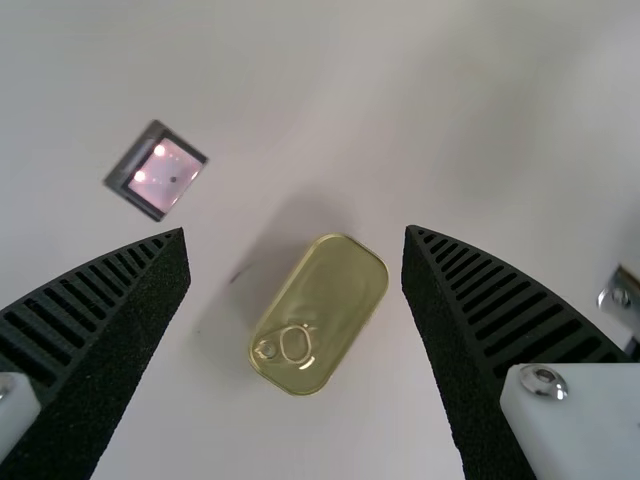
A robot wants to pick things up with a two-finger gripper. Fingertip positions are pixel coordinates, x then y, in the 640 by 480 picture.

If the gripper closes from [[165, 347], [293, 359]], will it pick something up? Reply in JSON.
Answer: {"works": false, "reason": "finger_hits_object"}

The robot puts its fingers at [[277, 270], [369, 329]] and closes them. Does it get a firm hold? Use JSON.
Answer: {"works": true}

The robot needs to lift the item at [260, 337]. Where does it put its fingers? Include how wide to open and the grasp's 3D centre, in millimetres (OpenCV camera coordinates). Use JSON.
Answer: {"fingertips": [[270, 276], [364, 341]], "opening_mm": 82, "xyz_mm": [-2, 54, 279]}

